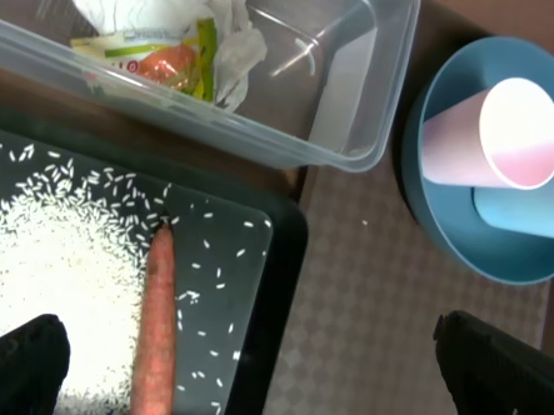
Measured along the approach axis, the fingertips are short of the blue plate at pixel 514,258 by 214 mm.
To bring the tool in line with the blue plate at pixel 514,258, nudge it right.
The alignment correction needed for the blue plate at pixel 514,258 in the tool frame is 227 mm to the right and 131 mm down.
